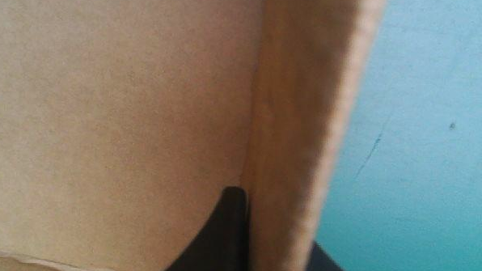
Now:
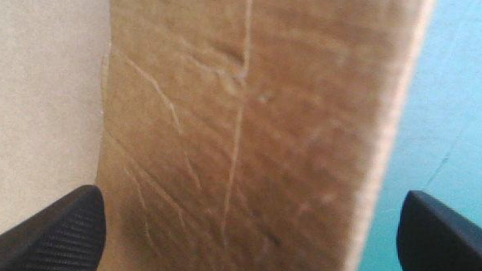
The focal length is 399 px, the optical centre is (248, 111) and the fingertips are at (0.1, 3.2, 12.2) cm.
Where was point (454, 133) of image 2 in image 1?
[384, 118]
